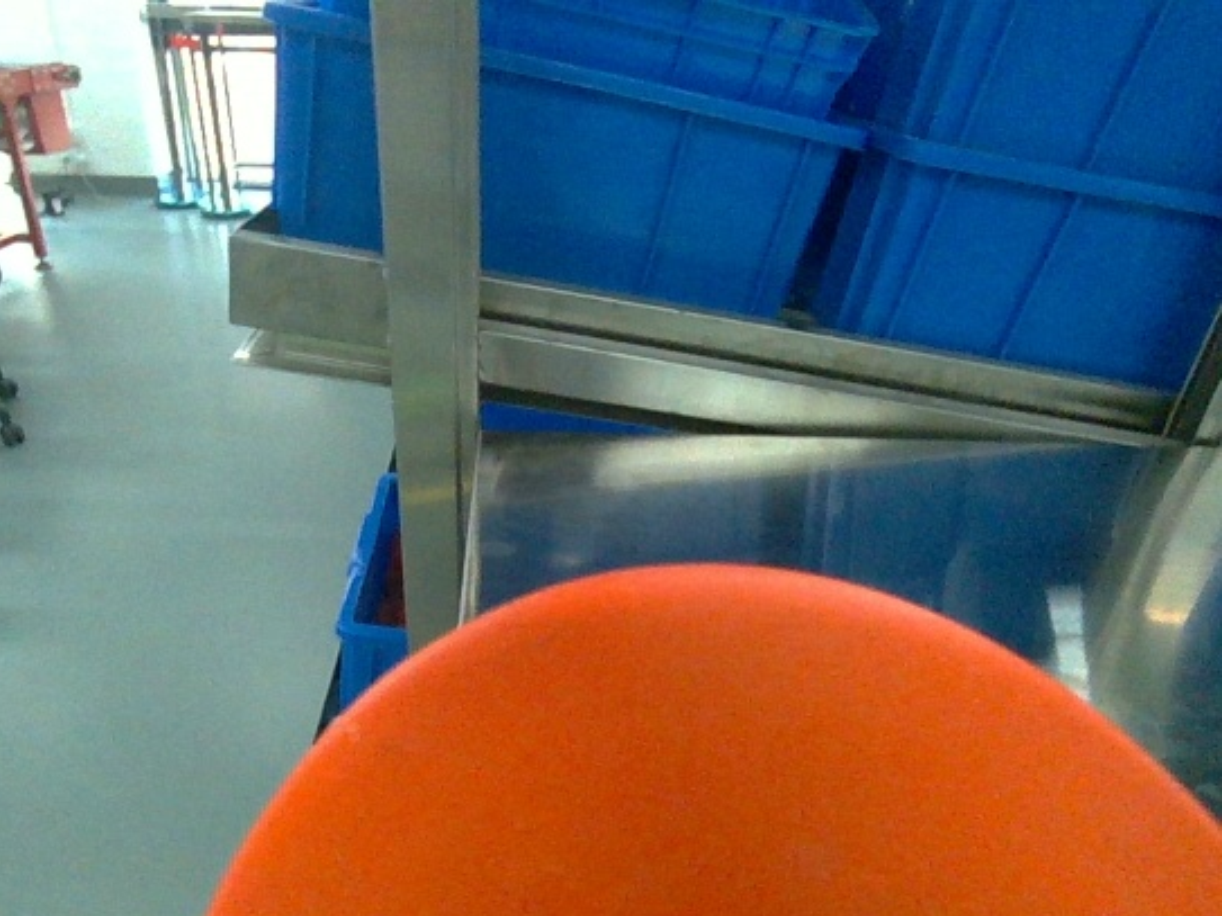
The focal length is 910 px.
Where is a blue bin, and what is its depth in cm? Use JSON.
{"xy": [1034, 264], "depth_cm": 72.0}
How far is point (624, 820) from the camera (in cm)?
6.6
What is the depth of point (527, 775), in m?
0.067
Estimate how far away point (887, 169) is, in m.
0.698
